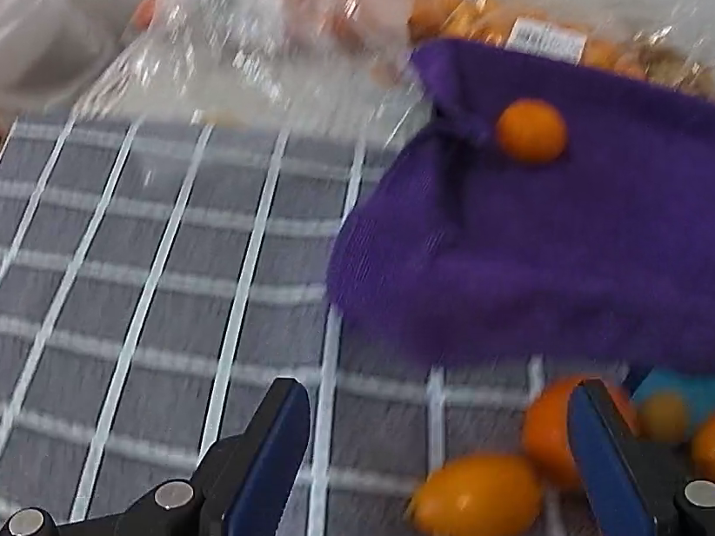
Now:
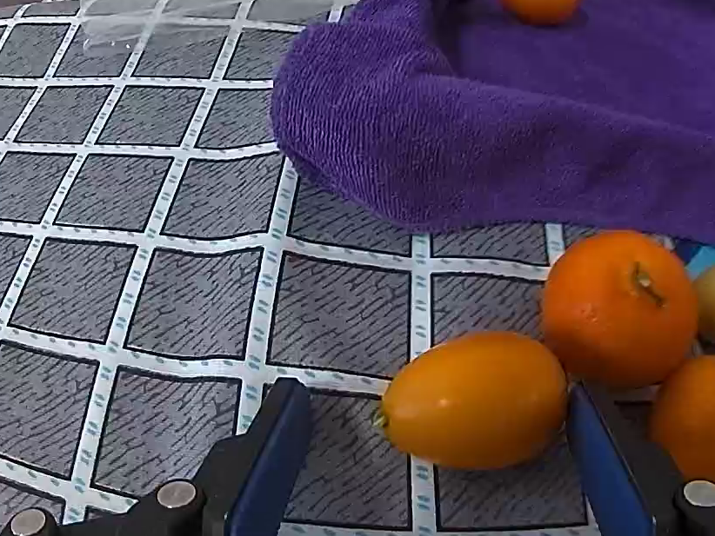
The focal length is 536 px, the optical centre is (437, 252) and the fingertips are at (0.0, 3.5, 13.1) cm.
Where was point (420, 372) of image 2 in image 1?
[437, 481]
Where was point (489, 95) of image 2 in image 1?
[488, 274]
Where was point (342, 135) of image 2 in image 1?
[378, 300]
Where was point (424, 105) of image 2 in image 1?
[440, 282]
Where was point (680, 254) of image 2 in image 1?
[629, 385]
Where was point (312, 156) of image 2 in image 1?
[355, 312]
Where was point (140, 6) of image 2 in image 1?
[185, 136]
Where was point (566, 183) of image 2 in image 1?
[546, 330]
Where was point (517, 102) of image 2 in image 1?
[509, 279]
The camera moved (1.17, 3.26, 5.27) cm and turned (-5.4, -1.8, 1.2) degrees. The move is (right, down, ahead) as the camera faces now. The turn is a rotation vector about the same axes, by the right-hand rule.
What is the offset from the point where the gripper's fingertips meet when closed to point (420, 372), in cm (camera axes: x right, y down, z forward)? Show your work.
In image 1: (437, 481)
Lens distortion: too large to triangulate
Depth ≈ 11.2 cm
Right of the camera = (x - centre x) * depth / focal length = (420 - 437) * 11.2 / 536 = -0.4 cm
Down from the camera = (y - centre y) * depth / focal length = (372 - 252) * 11.2 / 536 = 2.5 cm
Offset = (right, down, depth) - fingertips = (-0.4, 2.5, 11.2) - (0.0, 3.5, 13.1) = (-0.4, -1.0, -1.9) cm
Would the fingertips close on that exact spot? maybe
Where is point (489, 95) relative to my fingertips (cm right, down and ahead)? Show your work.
In image 1: (488, 274)
Lens distortion: small
With the camera's turn undone = (488, 274) rotated by (5.4, 1.8, -1.2) degrees = (505, 222)
Shift in y = 222 - 95 = 127 px
Pixels from centre = 222 - 252 = -30 px
Depth = (focal length * move down - pixels from centre * move ahead) / shift = (536 * 3.26 - (-30) * 5.27) / 127 = (1747.36 - (-158.1)) / 127 = 1905.46 / 127 = 15.0 cm
Right of the camera = (x - centre x) * depth / focal length = (489 - 437) * 15.0 / 536 = 1.5 cm
Down from the camera = (y - centre y) * depth / focal length = (95 - 252) * 15.0 / 536 = -4.4 cm
Offset = (right, down, depth) - fingertips = (1.5, -4.4, 15.0) - (0.0, 3.5, 13.1) = (1.5, -7.9, 1.9) cm
Would the fingertips close on that exact spot? no
